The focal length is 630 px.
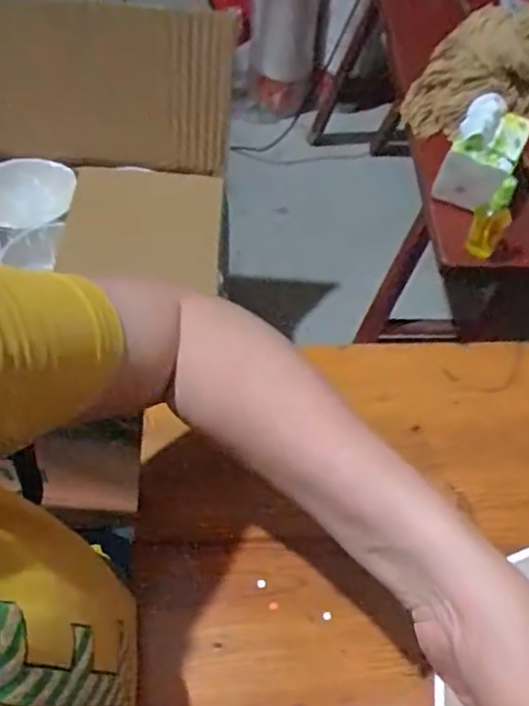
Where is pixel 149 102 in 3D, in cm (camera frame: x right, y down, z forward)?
(-17.9, -38.7, 99.2)

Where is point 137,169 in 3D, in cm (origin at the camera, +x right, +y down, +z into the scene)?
(-21.0, -30.2, 105.1)

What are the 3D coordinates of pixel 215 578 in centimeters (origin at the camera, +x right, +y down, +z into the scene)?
(-3.4, 15.6, 43.0)

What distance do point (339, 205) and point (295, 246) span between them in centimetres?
17.9

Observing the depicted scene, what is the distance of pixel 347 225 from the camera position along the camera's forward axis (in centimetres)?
184.1

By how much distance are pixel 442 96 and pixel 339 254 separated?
2.539 feet

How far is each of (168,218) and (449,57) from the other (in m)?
0.542

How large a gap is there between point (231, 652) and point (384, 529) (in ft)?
0.641

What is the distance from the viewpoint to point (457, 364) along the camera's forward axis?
55.2 cm

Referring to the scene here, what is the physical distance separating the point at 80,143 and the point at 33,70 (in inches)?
5.45

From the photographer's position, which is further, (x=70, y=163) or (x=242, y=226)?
(x=242, y=226)

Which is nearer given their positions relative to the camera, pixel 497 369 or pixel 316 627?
pixel 316 627

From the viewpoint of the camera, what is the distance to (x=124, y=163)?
3.570ft

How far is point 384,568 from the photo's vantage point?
27.5 centimetres

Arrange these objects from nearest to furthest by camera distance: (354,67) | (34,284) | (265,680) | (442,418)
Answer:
(34,284) → (265,680) → (442,418) → (354,67)

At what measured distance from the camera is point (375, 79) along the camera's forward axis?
1.773 meters

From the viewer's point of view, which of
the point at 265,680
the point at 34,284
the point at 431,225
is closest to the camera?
the point at 34,284

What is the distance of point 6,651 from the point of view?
9.57 inches

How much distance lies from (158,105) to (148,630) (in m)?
0.834

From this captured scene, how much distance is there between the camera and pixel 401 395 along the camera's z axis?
0.546 m

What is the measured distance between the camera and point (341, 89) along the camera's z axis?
175.2cm

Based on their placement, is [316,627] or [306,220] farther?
[306,220]

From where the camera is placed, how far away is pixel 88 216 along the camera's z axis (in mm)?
1091
